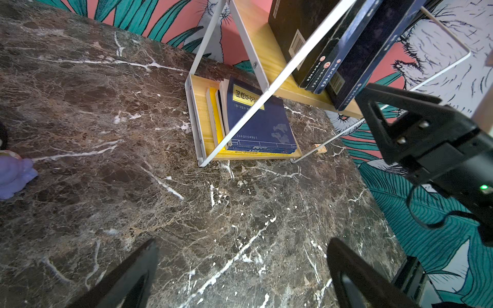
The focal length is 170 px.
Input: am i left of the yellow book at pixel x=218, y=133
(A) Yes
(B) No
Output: B
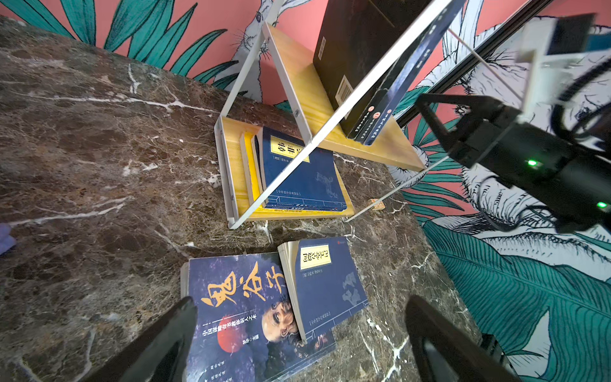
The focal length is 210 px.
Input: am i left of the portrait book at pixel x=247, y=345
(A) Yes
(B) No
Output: B
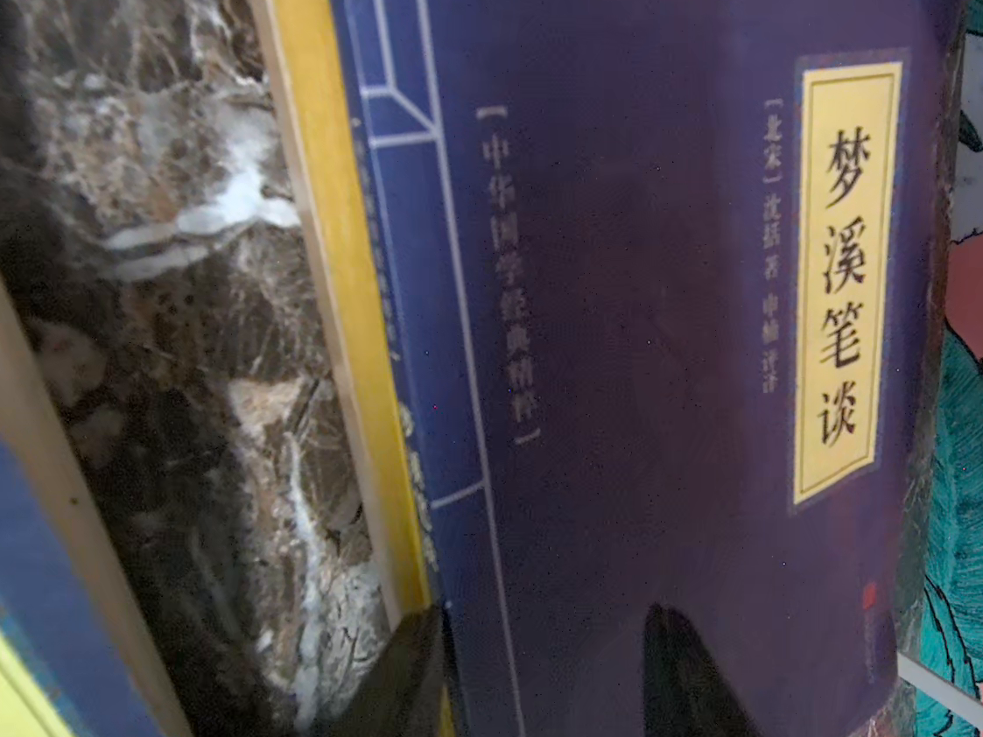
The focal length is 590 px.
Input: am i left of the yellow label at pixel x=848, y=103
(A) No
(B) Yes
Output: B
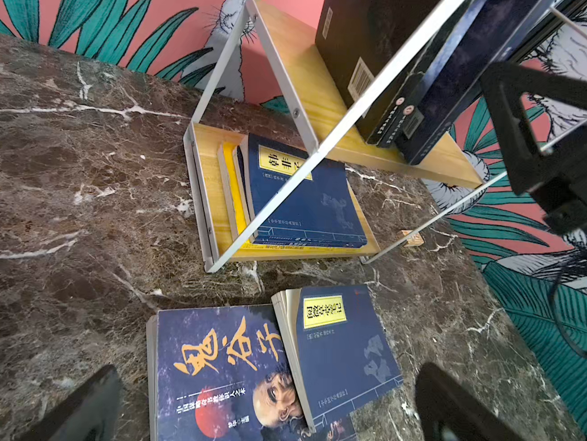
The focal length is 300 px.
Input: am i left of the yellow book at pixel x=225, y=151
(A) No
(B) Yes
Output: A
